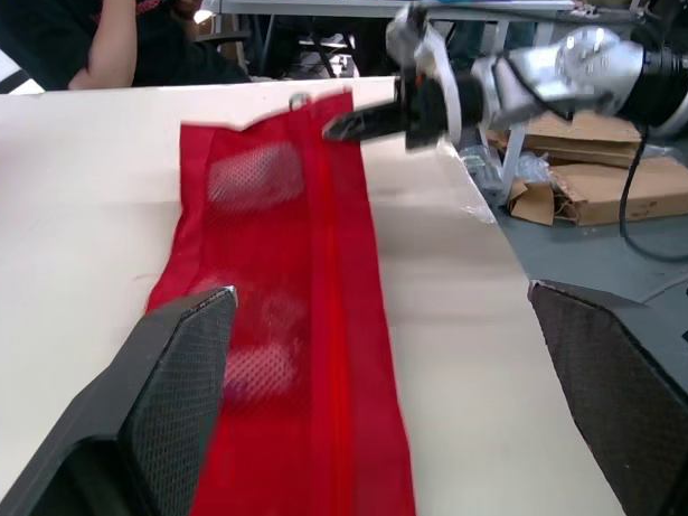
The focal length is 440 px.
1. Say how much deeper the person near (109, 33) sits than the spot at (684, 395). (in centimeters)
approx. 75.1 cm
2. What depth would a depth sensor at the camera report for the spot at (633, 69) in centimeters?
approx. 32.1 cm
3. How much is the distance from the person near (109, 33) to the spot at (316, 357) in centimeters?
approx. 83.3 cm
4. Not the pixel distance, the real one: how far is the spot at (316, 374) from the spot at (684, 395) in centimeters?
approx. 22.2 cm
5. Tell me the distance from the viewpoint to the spot at (169, 393). (in centimeters)
approx. 6.6 cm
6. Compute the depth difference, the spot at (244, 258) minus the spot at (316, 357). (in centimeters)
approx. 6.5 cm
7. Tell me the distance from the viewpoint to the spot at (316, 374). (in centimeters)
approx. 26.6 cm
8. Let me know the depth of the spot at (550, 110). (in centimeters)
approx. 33.8 cm
